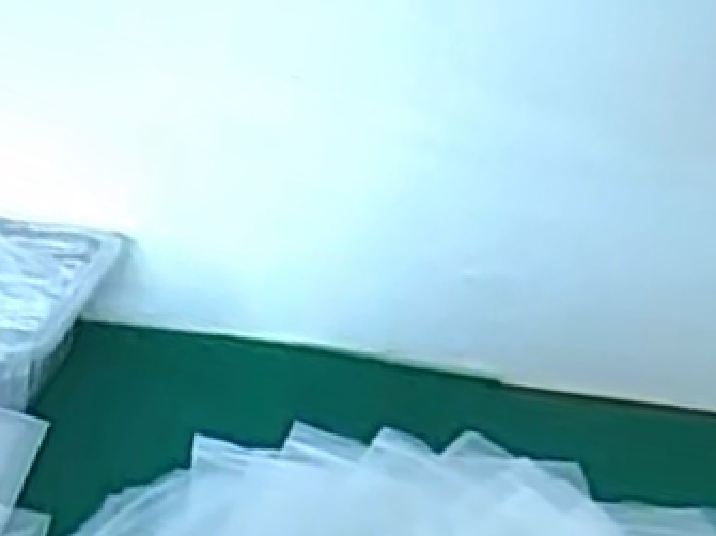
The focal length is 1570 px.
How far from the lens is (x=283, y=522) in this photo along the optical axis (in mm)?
602

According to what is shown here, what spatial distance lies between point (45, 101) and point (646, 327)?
38.8 centimetres

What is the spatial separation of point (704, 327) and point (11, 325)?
337 millimetres

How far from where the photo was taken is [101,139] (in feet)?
3.042

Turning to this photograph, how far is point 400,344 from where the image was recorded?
2.535ft

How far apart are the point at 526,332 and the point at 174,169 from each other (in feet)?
0.780

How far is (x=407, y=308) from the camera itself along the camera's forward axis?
78.7 centimetres

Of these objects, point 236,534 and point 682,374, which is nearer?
point 236,534

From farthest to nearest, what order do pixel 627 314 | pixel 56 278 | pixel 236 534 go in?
pixel 627 314 → pixel 56 278 → pixel 236 534

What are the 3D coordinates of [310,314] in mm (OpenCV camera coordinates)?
(-23, 23, 774)

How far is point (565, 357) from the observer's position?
77.7cm

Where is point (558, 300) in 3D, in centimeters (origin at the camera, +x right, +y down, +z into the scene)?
(10.1, 1.6, 79.0)

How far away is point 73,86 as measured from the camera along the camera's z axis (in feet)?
3.074

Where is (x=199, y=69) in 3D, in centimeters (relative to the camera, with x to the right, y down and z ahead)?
(-9.2, -11.5, 90.9)

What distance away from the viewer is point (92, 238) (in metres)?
0.749

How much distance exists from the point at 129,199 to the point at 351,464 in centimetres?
32.6

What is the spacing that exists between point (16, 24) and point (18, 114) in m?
0.054

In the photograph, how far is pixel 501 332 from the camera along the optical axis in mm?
783

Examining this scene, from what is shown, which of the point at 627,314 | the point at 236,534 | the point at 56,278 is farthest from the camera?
the point at 627,314

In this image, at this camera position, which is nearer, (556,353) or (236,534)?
(236,534)

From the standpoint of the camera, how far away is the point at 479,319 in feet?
2.578

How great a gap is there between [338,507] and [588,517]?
103 millimetres
